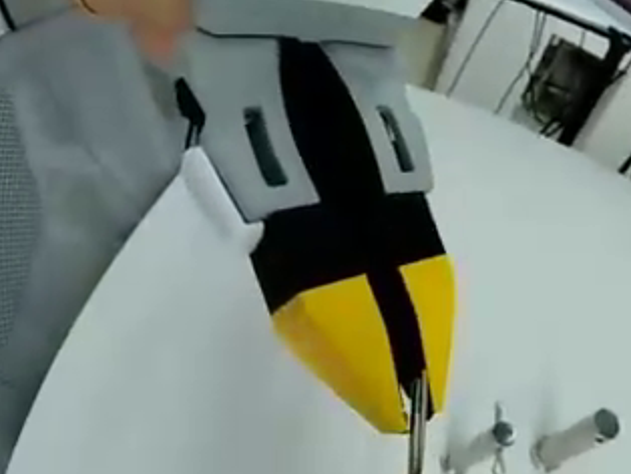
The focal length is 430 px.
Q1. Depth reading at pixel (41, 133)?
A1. 10.6 in

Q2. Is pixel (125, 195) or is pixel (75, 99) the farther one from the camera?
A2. pixel (125, 195)

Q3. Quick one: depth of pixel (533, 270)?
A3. 13.0 in

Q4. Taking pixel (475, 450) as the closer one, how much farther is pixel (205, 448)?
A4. 1.1 in

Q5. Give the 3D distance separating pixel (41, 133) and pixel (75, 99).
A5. 1.5 in

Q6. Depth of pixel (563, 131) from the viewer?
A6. 30.3 in

